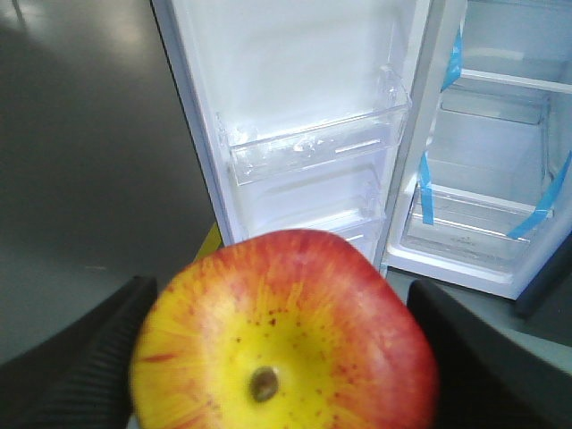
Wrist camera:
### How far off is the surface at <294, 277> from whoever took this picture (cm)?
roughly 9.6 centimetres

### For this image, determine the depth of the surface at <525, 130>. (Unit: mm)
roughly 1208 millimetres

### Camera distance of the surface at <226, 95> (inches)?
roughly 23.9 inches

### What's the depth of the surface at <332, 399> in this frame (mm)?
roughly 85 millimetres

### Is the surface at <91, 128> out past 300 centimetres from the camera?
no

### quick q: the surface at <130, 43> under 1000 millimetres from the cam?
no

